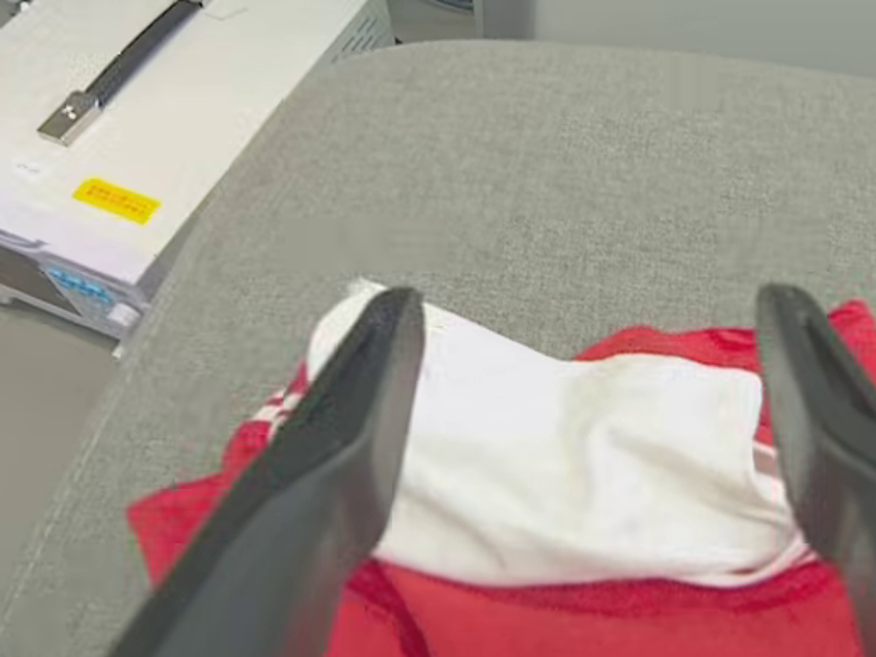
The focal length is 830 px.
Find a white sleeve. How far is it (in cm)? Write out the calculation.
Position in the image: (572, 474)
Opposite edges: (586, 581), (633, 355)
Span in pixels = sqrt((633 - 586)^2 + (581 - 355)^2) = 231 px
True span ≈ 5.4 cm
Distance from the camera = focal length * true span / span in pixels = 830 * 5.4 / 231 = 19.4 cm
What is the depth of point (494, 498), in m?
0.18
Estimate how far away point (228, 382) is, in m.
0.29
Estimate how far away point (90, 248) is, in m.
0.55
